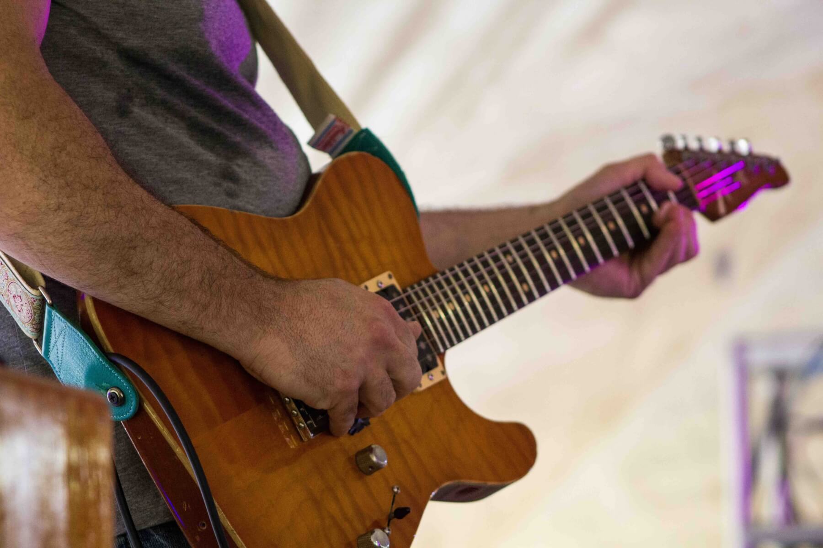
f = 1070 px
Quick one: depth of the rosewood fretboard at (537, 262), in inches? 34.9 in or so.
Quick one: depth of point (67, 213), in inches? 23.7 in or so.
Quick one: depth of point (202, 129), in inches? 30.5 in or so.
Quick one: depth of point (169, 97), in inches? 29.8 in or so.
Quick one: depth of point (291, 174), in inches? 31.8 in or so.
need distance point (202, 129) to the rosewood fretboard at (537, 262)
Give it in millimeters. I get 295 mm.
